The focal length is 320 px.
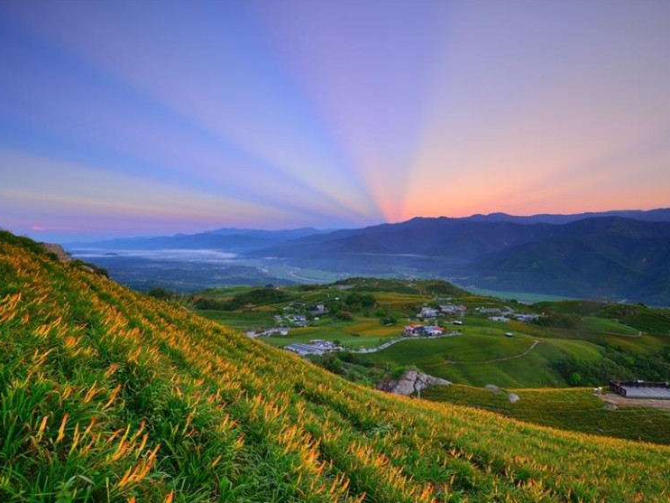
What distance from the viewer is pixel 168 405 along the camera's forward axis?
4.18 m

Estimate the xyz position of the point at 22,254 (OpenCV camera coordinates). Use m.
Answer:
(-10.48, 0.11, 10.13)

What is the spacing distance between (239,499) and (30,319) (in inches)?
181

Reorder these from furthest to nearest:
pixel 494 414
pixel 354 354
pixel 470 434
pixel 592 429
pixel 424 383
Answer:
pixel 354 354 > pixel 424 383 > pixel 592 429 > pixel 494 414 > pixel 470 434

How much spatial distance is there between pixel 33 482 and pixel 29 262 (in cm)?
934

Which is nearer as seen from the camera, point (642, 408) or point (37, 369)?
point (37, 369)

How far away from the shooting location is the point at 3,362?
3.31m

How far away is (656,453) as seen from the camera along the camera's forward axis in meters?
14.2

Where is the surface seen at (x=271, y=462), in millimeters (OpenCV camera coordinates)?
(-834, 2734, 4045)

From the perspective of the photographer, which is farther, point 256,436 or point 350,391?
point 350,391

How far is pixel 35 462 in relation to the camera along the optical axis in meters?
2.40

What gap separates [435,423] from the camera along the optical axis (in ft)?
30.5

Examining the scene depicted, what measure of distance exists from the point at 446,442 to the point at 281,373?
16.0 ft

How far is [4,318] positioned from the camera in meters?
4.14

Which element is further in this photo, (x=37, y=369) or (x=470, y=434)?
(x=470, y=434)

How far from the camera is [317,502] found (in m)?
3.65

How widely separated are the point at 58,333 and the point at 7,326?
1.86 feet

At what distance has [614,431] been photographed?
4288 cm

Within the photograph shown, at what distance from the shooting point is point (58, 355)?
403 cm

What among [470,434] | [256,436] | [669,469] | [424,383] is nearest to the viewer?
[256,436]

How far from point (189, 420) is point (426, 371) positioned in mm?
79209

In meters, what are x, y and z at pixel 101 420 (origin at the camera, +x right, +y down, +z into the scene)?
(-2.61, 1.88, 3.39)

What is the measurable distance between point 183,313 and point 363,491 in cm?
1106
